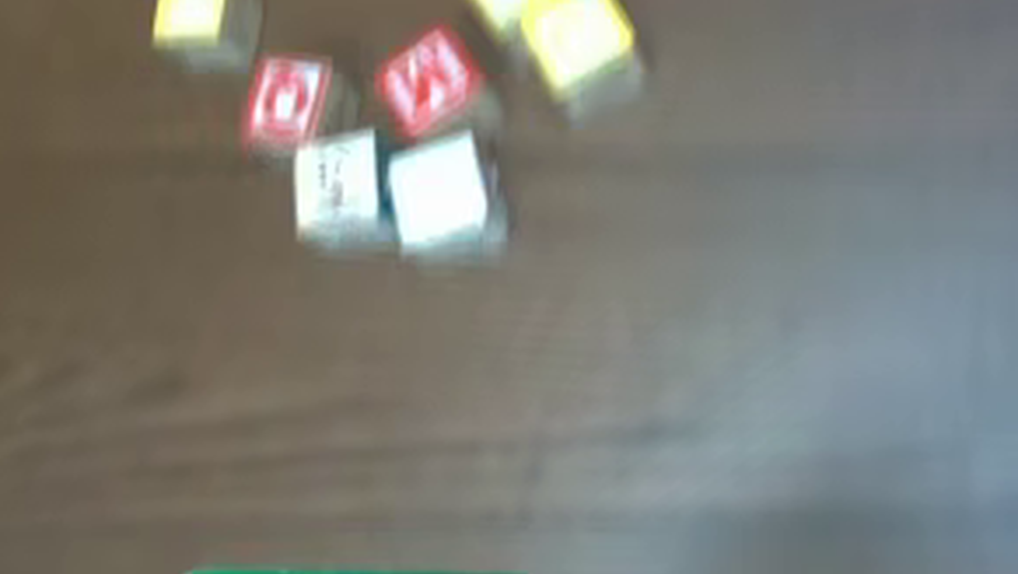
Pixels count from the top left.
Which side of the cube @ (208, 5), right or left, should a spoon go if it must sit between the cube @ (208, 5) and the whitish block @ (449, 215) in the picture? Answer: right
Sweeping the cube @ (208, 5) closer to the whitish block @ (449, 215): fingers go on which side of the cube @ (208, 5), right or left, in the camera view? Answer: left
